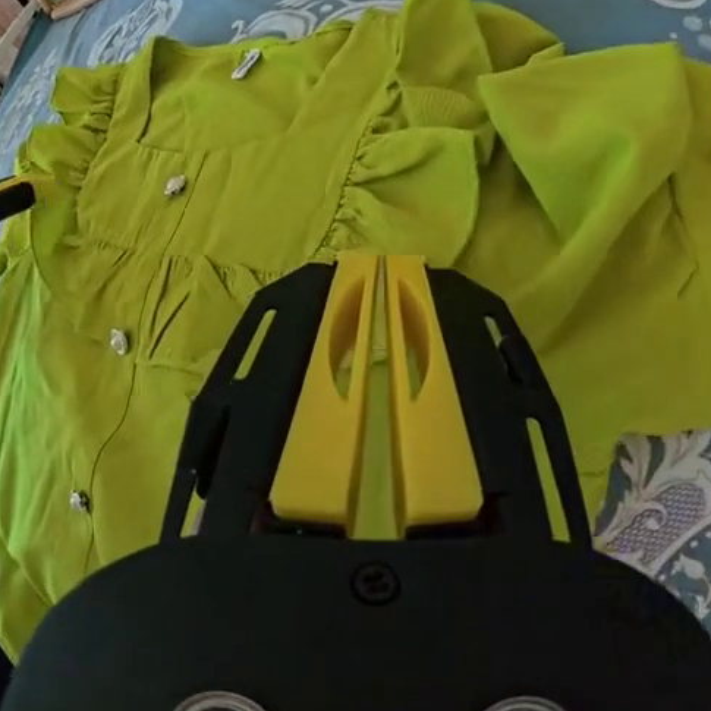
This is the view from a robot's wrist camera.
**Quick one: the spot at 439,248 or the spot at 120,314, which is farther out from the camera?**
The spot at 120,314 is farther.

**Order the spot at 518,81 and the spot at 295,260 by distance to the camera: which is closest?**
The spot at 518,81 is nearer the lens.

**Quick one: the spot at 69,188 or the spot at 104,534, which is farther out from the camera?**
I think the spot at 69,188.

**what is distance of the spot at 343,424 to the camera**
I'd say 76 mm.

